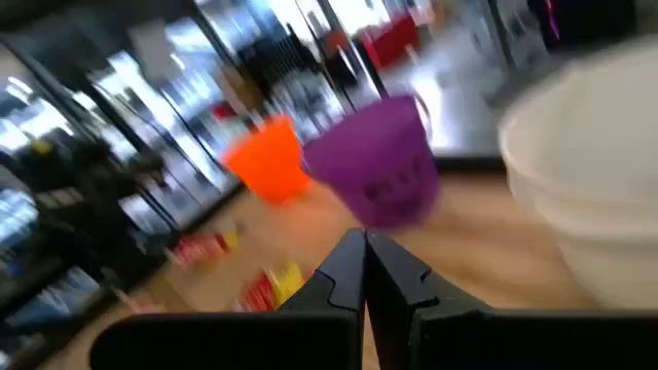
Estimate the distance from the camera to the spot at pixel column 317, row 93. 3.77 m.
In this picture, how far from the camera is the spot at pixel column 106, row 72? 3.08 m.
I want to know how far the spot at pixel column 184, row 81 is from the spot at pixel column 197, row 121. 0.42 m.
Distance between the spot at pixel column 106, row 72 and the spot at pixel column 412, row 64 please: 3.32 m.
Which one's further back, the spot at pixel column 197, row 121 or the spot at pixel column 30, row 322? The spot at pixel column 197, row 121.
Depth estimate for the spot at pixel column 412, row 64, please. 4.17 m.
